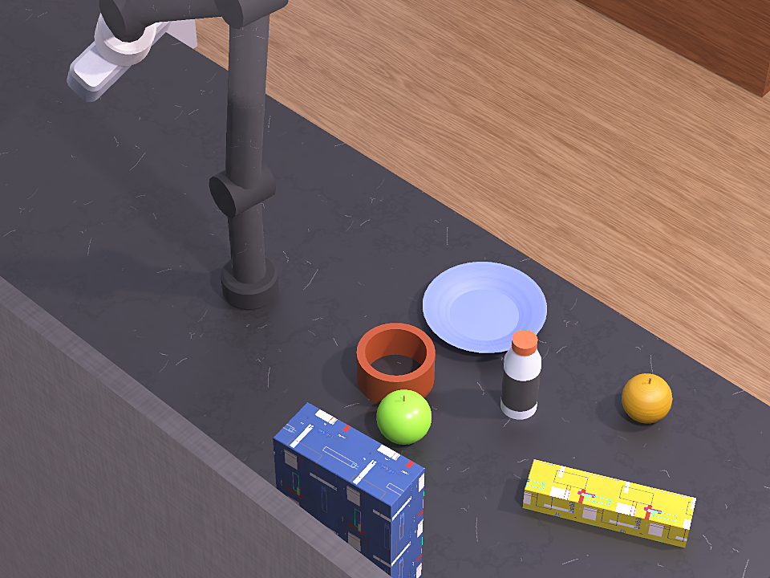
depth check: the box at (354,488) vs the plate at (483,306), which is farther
The plate
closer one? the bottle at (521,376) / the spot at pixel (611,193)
The bottle at (521,376)
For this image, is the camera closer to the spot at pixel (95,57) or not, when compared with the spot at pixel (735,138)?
Yep
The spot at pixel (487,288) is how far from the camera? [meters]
Approx. 2.20 m
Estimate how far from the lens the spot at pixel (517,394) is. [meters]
Approx. 2.02 m
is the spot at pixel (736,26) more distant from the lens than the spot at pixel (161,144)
Yep
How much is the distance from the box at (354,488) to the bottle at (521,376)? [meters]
Approx. 0.35 m
